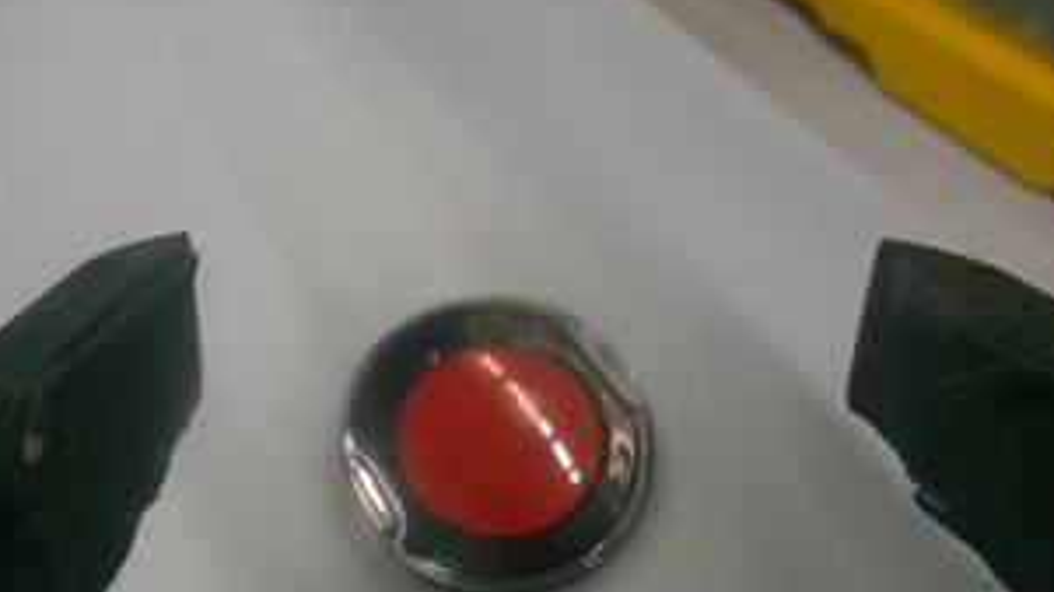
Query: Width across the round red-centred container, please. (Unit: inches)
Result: In reality, the round red-centred container is 2.3 inches wide.
